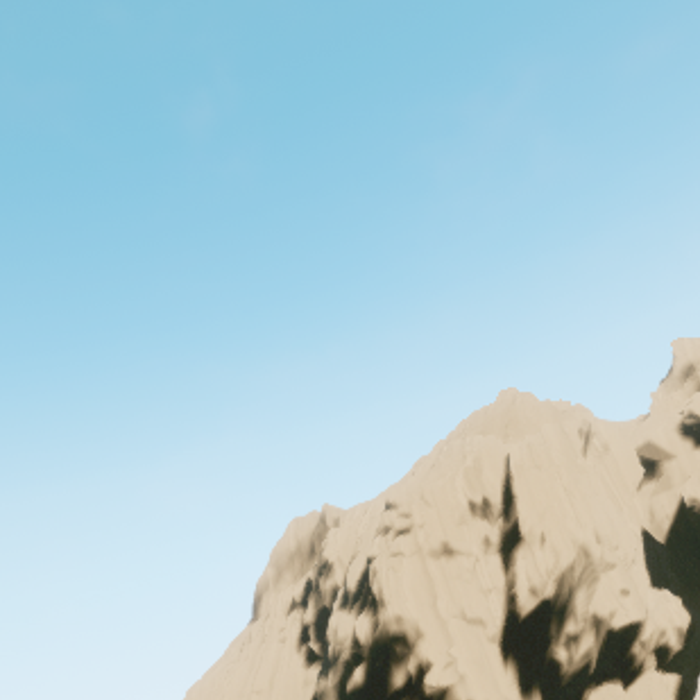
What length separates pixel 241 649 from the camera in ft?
227

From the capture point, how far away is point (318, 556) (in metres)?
63.3

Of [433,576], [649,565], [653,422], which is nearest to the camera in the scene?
[433,576]

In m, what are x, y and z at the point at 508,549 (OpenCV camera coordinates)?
(9.91, 12.89, 50.51)

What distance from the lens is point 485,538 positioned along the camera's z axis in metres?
51.0

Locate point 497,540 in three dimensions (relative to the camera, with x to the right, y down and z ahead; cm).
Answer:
(932, 1249, 5115)

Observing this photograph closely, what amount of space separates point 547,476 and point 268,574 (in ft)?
106

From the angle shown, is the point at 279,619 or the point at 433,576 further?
the point at 279,619

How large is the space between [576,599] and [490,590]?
19.3 ft

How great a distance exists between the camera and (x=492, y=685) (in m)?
47.3

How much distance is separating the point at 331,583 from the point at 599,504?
20794 millimetres

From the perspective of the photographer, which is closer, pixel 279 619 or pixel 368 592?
pixel 368 592

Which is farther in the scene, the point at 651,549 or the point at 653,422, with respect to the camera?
the point at 653,422

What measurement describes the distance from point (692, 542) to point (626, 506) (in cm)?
551

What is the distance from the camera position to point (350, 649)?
49.3 metres

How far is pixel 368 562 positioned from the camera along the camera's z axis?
51392mm

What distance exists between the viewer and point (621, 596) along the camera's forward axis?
5357 centimetres

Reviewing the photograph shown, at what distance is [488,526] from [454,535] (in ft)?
10.7

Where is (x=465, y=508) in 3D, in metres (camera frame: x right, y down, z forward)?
(7.11, 10.21, 49.74)

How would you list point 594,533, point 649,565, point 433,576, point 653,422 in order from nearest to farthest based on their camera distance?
point 433,576 → point 594,533 → point 649,565 → point 653,422

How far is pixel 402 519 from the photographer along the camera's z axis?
50.2 meters

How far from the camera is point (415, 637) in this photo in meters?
46.7

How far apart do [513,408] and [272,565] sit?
28027 millimetres
